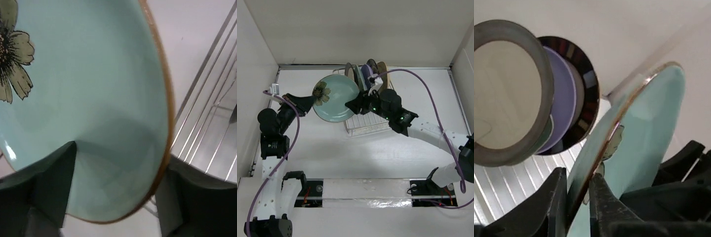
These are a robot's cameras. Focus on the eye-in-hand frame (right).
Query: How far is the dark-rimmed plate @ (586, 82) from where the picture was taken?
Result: 50.7 centimetres
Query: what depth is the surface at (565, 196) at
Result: 13.2 centimetres
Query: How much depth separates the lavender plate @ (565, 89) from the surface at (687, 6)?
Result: 38.9 centimetres
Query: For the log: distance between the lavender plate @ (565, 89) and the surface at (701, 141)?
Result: 57.9 centimetres
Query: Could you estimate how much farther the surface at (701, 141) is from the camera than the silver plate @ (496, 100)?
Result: 46.3 centimetres
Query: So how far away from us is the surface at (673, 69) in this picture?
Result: 18.4 centimetres
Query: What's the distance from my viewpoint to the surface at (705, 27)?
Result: 94.6 centimetres
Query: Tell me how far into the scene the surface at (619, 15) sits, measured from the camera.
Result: 79.1 centimetres
